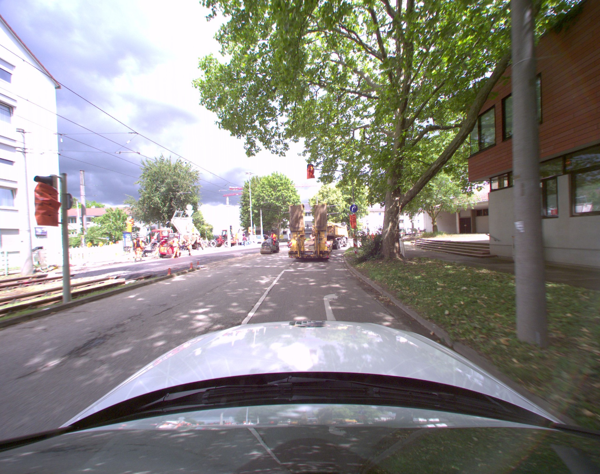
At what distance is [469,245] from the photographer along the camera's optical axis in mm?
13955

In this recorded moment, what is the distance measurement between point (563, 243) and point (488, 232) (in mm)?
3392

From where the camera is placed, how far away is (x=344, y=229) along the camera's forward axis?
28.8 meters

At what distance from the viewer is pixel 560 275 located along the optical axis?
6.46 m

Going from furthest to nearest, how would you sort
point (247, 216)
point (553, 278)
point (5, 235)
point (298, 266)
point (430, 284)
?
point (247, 216) > point (5, 235) > point (298, 266) > point (553, 278) > point (430, 284)

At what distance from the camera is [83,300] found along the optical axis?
537 cm

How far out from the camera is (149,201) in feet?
143

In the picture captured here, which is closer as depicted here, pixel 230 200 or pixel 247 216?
pixel 230 200

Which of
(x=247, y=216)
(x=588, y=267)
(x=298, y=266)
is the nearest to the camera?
(x=588, y=267)

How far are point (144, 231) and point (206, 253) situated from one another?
43.1 metres

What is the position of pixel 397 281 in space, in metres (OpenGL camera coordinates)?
(2.58, -1.25, -6.19)

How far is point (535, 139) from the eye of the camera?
2634 millimetres

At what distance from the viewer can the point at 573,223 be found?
7.94 metres

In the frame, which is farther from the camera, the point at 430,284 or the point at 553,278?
the point at 553,278

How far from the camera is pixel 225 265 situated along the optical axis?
12.6 meters

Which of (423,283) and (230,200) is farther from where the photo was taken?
(230,200)

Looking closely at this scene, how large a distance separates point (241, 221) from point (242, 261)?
4262 cm

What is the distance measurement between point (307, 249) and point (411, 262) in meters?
6.26

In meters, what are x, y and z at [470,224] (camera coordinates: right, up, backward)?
(25.28, 1.70, -34.23)

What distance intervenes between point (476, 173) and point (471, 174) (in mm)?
338

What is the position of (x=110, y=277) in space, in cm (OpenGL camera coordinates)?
(-816, -174, -948)

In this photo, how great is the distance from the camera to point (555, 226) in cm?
851

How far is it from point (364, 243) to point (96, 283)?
11386 millimetres
